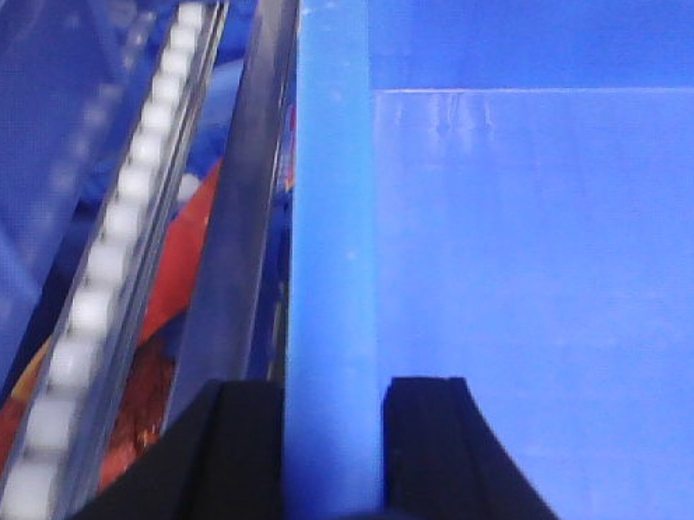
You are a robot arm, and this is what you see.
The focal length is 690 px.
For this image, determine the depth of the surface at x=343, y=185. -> I'd estimate 5.0 inches.
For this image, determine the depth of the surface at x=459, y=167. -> I'd estimate 12.5 inches.
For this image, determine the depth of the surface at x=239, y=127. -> I'd estimate 16.5 inches.
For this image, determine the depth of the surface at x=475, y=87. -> I'd estimate 13.1 inches.
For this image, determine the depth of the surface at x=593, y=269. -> I'd estimate 11.7 inches.
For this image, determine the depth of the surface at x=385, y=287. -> I'd estimate 11.4 inches.
